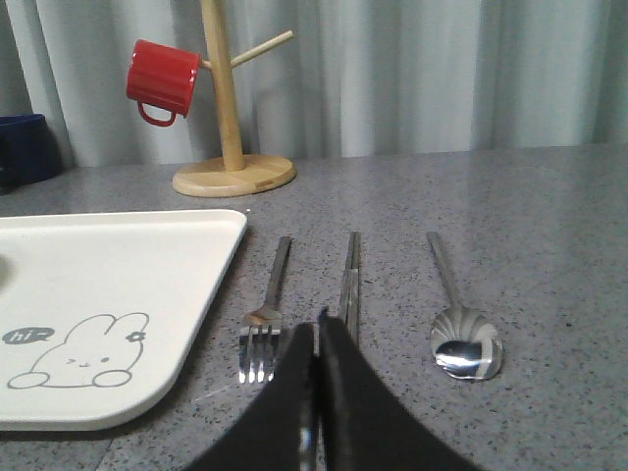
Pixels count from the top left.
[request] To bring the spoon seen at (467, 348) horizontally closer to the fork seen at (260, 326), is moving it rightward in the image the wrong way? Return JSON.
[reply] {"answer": "yes"}
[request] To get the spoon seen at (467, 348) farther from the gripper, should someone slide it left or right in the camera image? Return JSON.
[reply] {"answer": "right"}
